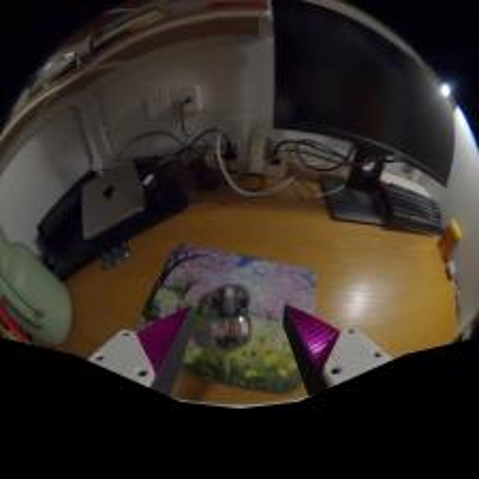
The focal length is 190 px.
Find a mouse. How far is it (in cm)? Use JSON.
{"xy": [229, 323], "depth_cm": 21.9}
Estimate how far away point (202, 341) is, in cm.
23.6
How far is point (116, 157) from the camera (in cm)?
58.9
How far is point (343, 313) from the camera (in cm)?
25.6
